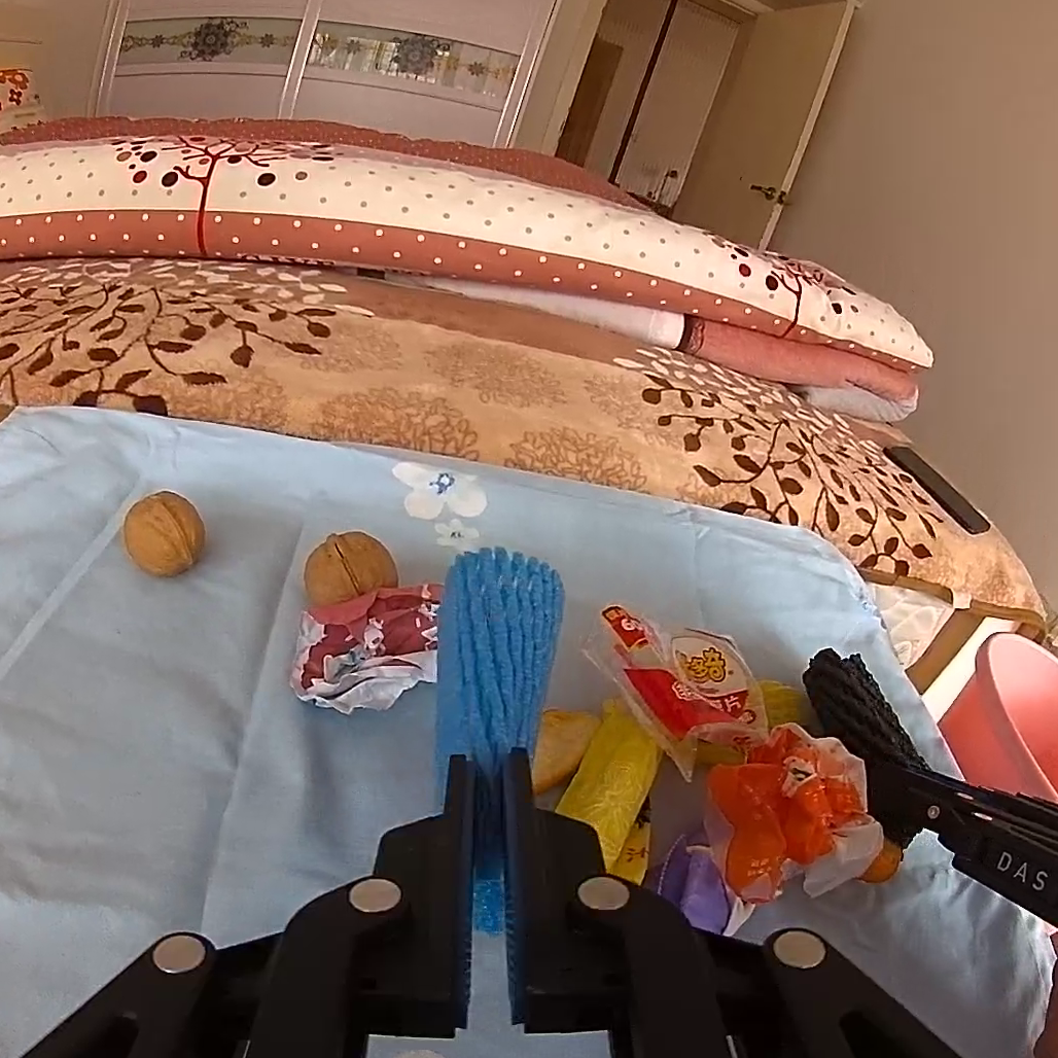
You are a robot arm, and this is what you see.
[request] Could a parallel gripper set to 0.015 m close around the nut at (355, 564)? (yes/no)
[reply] No.
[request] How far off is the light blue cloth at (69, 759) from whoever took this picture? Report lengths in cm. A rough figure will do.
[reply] 17
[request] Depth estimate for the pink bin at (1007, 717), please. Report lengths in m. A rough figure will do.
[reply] 0.27
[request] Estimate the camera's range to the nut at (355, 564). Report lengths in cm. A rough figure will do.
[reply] 23
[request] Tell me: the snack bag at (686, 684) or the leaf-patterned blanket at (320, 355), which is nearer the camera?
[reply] snack bag
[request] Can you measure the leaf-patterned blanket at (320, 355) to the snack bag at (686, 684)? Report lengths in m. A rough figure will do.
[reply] 0.34
